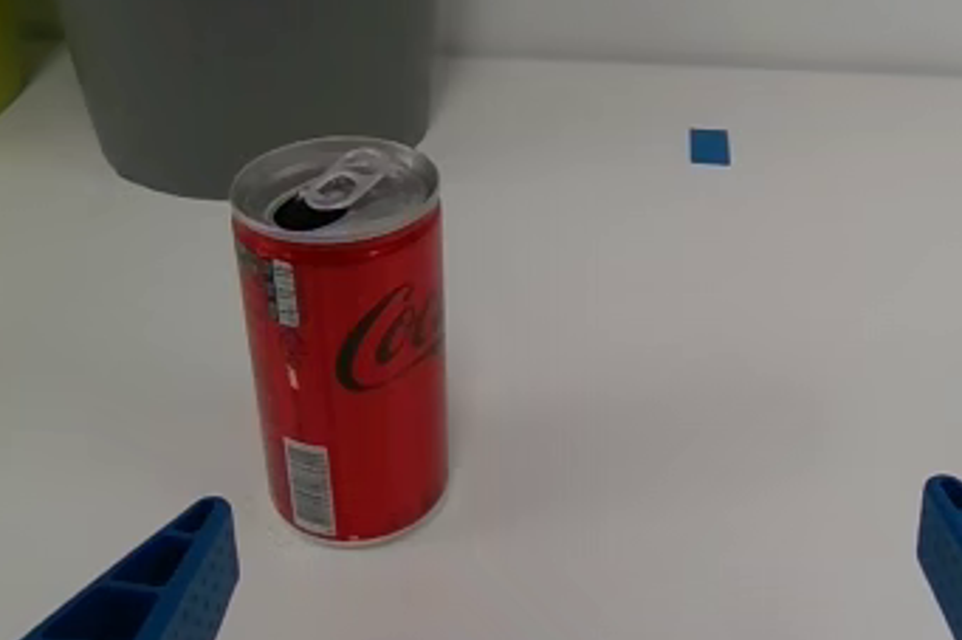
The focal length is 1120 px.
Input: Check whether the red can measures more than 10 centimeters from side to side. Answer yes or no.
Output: no
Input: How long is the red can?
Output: 11.1 centimeters
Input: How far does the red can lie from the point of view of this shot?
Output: 26.3 centimeters
